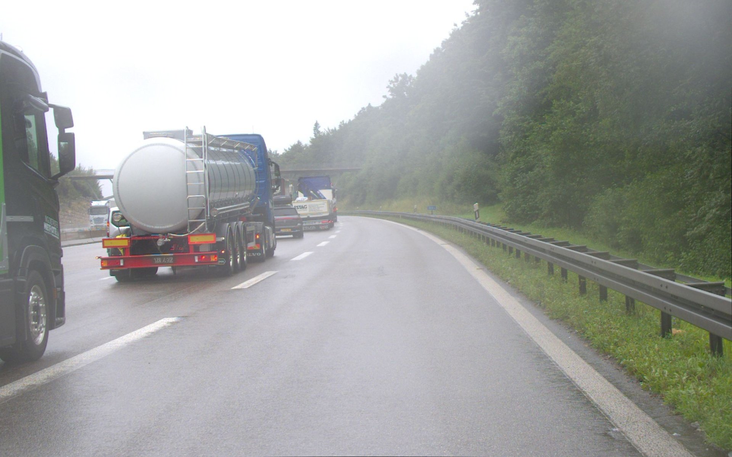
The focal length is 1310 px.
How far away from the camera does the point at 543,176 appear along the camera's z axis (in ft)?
213

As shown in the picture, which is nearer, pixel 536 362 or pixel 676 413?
pixel 676 413

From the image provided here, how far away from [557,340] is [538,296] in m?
5.32

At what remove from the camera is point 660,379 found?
10029mm

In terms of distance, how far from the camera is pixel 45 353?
12677 millimetres

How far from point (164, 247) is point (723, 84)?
14637mm

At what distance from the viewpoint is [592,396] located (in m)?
10.0

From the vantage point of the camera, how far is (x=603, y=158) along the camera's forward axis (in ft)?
186

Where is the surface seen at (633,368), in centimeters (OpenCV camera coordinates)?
(234, 125, 1135)

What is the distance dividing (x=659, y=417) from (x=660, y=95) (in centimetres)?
2881

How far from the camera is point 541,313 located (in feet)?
55.6

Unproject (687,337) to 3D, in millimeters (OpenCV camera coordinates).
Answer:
(3305, 1155, 13329)

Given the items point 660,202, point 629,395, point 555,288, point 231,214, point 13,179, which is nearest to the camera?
point 629,395

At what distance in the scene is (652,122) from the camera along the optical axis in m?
39.4

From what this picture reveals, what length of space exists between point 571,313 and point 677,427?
6.29m

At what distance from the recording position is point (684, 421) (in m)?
8.98

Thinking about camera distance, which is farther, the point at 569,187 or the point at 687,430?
the point at 569,187

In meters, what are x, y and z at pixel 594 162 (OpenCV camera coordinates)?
(10.48, -2.77, 59.40)

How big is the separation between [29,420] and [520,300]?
1078 centimetres

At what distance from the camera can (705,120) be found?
1398 inches

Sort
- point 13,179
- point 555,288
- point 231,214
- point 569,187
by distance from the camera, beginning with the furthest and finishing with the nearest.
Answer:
point 569,187 → point 231,214 → point 555,288 → point 13,179

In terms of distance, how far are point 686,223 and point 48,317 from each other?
2251cm

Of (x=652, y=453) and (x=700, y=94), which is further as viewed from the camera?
(x=700, y=94)
